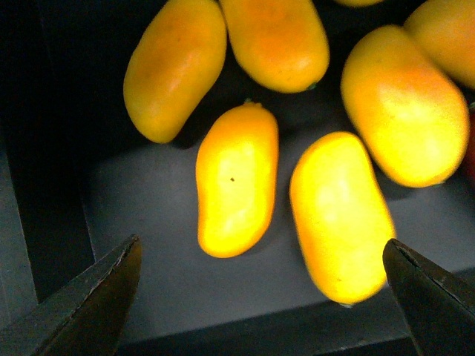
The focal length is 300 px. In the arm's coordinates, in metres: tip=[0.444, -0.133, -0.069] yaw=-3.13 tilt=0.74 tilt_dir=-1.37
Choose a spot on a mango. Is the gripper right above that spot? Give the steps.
Mango: pixel (177, 59)
Spot straight below the gripper: (276, 244)
Offset right in the image ≈ -0.067 m
Offset up in the image ≈ 0.129 m
Image right, in the arm's axes = (cos(yaw), sin(yaw)) = (cos(-3.13), sin(-3.13)) = (-1.000, -0.012)
Image up, in the arm's axes = (-sin(yaw), cos(yaw)) = (0.012, -1.000)
Move = offset right × image right + offset up × image up = -0.067 × (-1.000, -0.012) + 0.129 × (0.012, -1.000) = (0.069, -0.128) m
Target = tip + move = (0.444, -0.133) + (0.069, -0.128) = (0.513, -0.261) m
Length of the move = √(0.069² + (-0.128)²) = 0.145 m
Lined up (within 0.02 m)? 0.145 ≥ 0.02, so no
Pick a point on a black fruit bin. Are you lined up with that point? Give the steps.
Black fruit bin: pixel (86, 183)
Spot straight below the gripper: (276, 244)
Offset right in the image ≈ -0.169 m
Offset up in the image ≈ 0.051 m
Image right, in the arm's axes = (cos(yaw), sin(yaw)) = (cos(-3.13), sin(-3.13)) = (-1.000, -0.012)
Image up, in the arm's axes = (-sin(yaw), cos(yaw)) = (0.012, -1.000)
Move = offset right × image right + offset up × image up = -0.169 × (-1.000, -0.012) + 0.051 × (0.012, -1.000) = (0.170, -0.049) m
Target = tip + move = (0.444, -0.133) + (0.170, -0.049) = (0.614, -0.182) m
Length of the move = √(0.170² + (-0.049)²) = 0.177 m
Lined up (within 0.02 m)? 0.177 ≥ 0.02, so no
